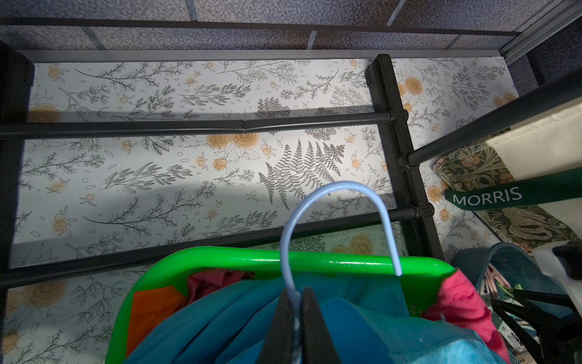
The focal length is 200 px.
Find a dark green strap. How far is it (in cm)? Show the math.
Location: (520, 195)
Edges: (513, 182), (517, 205)
Size in pixels = sqrt((517 - 513)^2 + (205 - 182)^2) = 23 px
Actual size ≈ 3.3 cm
Distance from the camera = focal length * actual size / size in pixels = 200 * 3.3 / 23 = 28.7 cm
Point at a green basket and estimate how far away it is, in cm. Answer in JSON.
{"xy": [425, 272], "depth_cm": 24.0}
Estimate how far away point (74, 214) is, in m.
0.259
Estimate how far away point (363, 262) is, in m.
0.220
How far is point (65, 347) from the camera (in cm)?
23.1
